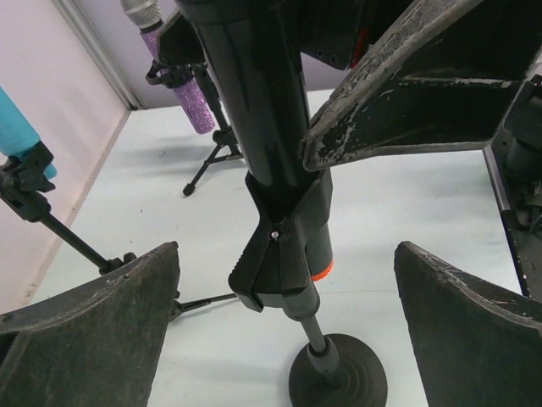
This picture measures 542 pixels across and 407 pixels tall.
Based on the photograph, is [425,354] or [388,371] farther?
[388,371]

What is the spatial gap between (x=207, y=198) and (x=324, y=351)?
0.393 metres

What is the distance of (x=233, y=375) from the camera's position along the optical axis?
443 mm

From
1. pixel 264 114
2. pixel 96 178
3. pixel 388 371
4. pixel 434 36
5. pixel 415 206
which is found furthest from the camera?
pixel 96 178

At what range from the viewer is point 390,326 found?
430mm

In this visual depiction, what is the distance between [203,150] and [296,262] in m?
0.574

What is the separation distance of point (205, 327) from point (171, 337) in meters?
0.048

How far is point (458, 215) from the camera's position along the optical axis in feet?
1.619

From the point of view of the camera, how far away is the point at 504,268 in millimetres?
436

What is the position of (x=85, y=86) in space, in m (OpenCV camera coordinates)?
(-0.383, -0.242, 0.773)

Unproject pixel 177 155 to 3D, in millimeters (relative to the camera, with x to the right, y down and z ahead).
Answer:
(-181, -93, 719)

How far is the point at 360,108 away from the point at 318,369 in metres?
0.271

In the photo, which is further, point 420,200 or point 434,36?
point 420,200

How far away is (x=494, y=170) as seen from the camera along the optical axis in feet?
1.701

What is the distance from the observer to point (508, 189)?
1.601ft

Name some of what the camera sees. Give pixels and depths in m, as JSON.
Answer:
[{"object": "tripod stand legs", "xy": [212, 161], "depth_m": 0.643}]

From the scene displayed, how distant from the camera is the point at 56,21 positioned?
0.710 meters

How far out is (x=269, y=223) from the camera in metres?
0.180
